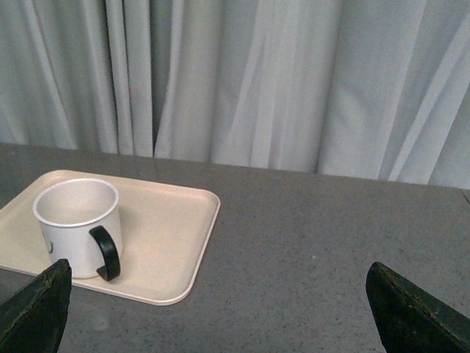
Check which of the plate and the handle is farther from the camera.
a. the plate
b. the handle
a
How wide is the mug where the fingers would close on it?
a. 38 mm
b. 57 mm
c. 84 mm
c
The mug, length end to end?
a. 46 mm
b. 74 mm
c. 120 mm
c
